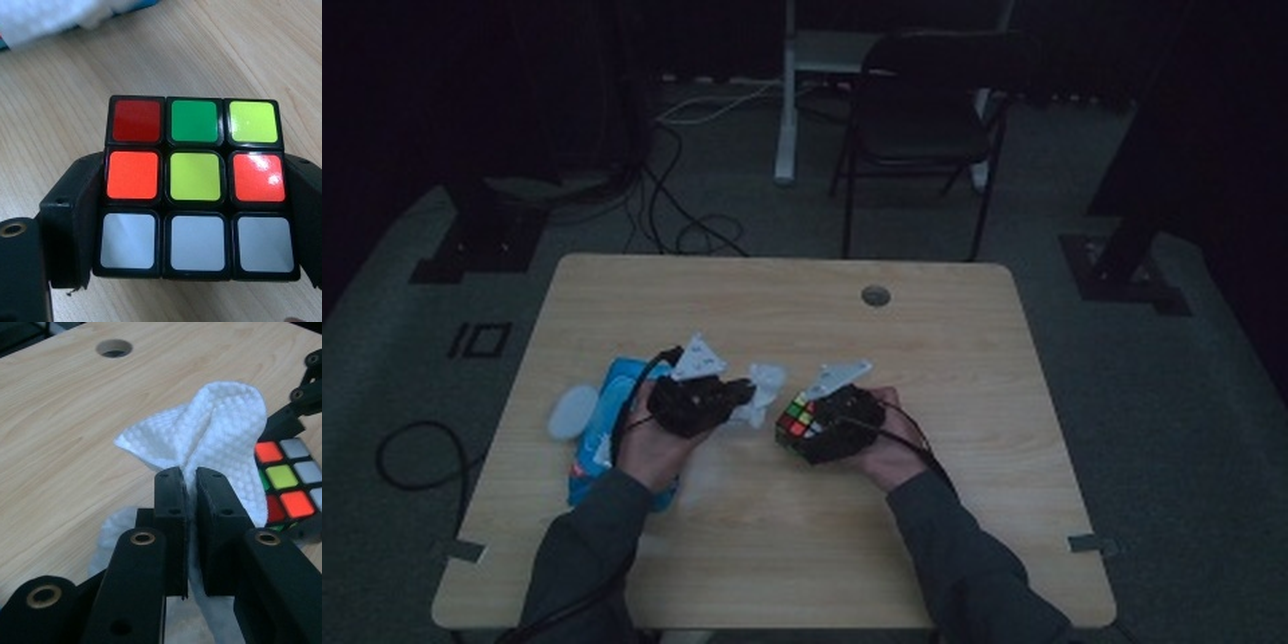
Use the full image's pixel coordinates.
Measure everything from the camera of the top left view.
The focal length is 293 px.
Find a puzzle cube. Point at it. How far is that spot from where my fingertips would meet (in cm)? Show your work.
Where the fingertips would meet: at (183, 177), depth ≈ 11.2 cm
Puzzle cube: at (196, 184), depth ≈ 7.6 cm
Forward = object depth - fingertip depth = 7.6 - 11.2 = -3.6 cm
Right of the fingertips ≈ 0.1 cm
Down from the fingertips ≈ 0.0 cm
Distance = √(forward² + right² + down²) = √((-3.6)² + 0.1² + 0.0²) = 3.6 cm
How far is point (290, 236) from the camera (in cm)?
7.3
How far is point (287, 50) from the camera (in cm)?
22.3
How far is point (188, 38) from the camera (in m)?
0.223
